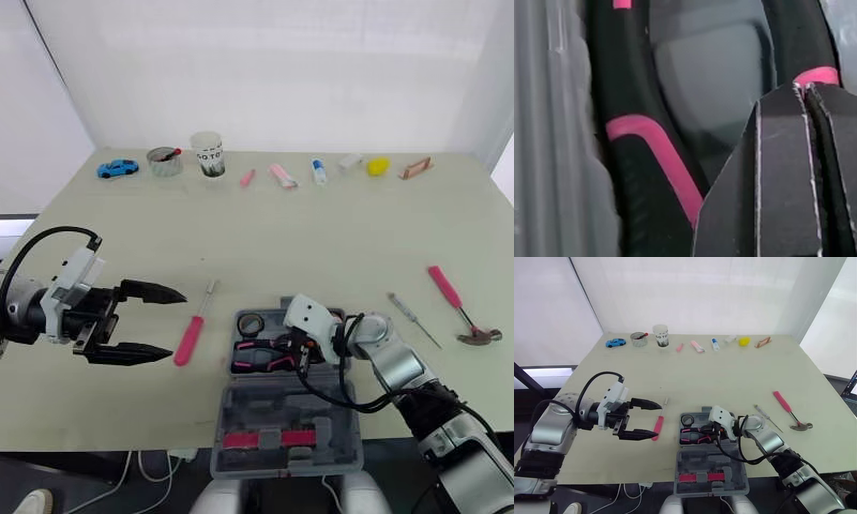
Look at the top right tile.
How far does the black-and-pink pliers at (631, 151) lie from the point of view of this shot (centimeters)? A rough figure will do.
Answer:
11
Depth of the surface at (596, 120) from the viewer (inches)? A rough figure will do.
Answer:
4
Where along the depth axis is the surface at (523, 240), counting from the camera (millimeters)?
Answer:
98
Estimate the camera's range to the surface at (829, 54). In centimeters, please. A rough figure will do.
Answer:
11
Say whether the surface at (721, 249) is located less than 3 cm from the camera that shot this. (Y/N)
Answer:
N
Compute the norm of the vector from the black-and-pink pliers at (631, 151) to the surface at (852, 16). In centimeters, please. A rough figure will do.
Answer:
6
